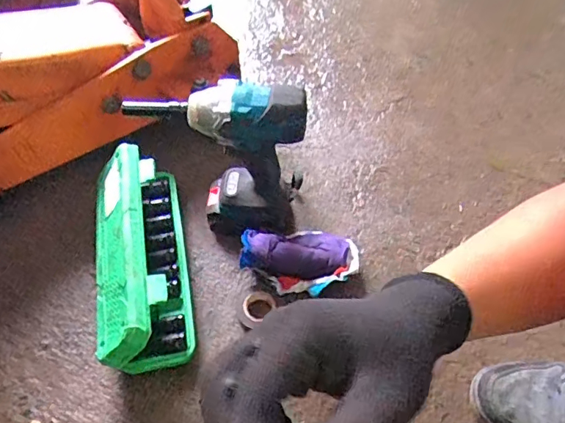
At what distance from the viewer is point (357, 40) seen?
0.928 m

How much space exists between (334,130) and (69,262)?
455 millimetres

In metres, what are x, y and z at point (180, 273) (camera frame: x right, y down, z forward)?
(-0.132, 0.081, 0.644)

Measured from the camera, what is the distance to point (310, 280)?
63.8 centimetres

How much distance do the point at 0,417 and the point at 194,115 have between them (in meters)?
0.417

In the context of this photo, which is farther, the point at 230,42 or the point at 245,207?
the point at 230,42

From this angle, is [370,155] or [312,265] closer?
[312,265]

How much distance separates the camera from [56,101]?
68.2 centimetres

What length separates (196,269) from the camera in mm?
673

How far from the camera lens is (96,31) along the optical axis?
2.394ft

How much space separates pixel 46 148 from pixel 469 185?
2.044ft

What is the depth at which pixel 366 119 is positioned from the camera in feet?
2.719

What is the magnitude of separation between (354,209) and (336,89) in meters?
0.256

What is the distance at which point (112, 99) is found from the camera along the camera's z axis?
2.324ft

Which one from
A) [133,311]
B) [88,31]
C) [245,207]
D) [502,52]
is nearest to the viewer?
[133,311]

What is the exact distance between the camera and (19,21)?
693 mm

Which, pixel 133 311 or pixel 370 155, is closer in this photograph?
pixel 133 311

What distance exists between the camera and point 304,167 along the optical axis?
2.537 feet

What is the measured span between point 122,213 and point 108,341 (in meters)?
0.153

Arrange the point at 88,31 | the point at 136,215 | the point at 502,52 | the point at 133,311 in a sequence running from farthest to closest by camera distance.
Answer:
the point at 502,52, the point at 88,31, the point at 136,215, the point at 133,311

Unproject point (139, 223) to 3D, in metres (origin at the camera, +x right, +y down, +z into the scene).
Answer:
(-0.171, 0.014, 0.589)

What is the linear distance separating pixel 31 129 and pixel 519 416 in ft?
2.325

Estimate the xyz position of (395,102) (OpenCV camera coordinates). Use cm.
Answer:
(19.4, -18.7, 85.3)
